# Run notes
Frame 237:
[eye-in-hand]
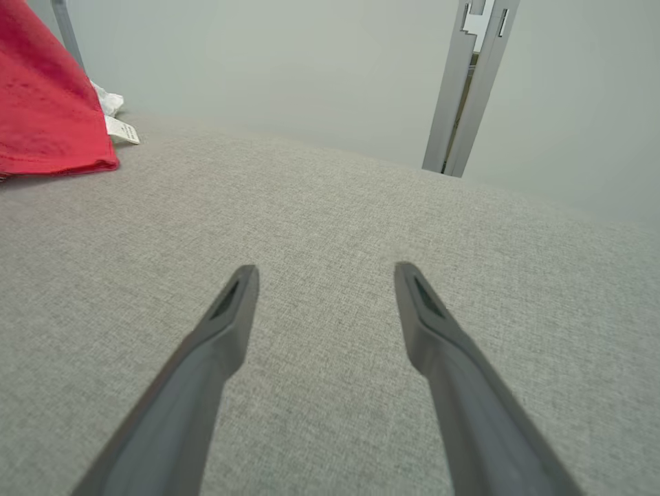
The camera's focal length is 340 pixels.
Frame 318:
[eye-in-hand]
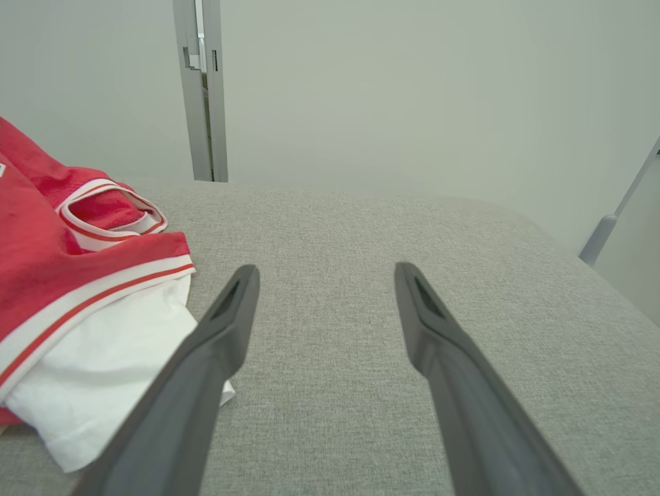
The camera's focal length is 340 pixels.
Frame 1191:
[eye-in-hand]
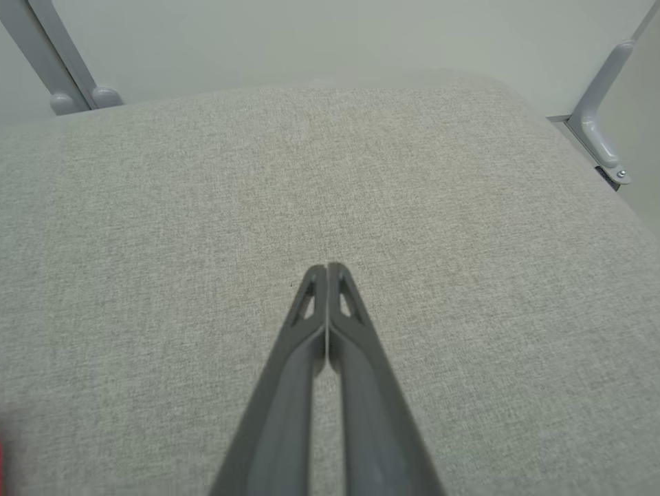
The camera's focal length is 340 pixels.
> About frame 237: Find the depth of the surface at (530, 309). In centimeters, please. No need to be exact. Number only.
19
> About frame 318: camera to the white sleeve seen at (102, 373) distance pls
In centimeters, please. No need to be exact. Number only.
16
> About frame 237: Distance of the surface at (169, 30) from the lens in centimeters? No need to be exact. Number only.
72
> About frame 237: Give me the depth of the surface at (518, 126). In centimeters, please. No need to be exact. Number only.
55
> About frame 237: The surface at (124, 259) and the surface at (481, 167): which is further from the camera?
surface at (481, 167)
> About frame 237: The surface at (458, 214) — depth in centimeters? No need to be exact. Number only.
27
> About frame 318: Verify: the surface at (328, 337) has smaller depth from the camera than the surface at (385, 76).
Yep.
